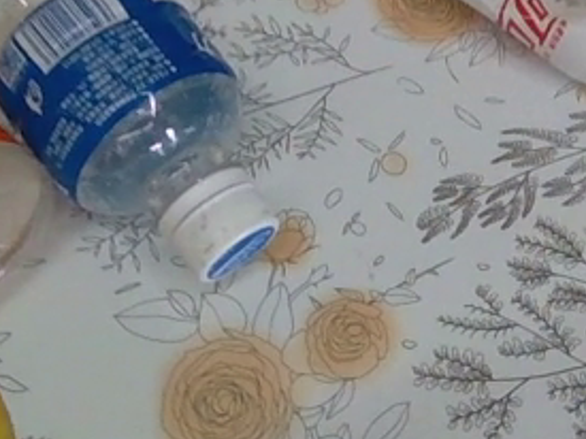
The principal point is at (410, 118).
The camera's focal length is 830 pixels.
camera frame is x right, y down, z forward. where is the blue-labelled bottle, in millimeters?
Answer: (-88, -14, 235)
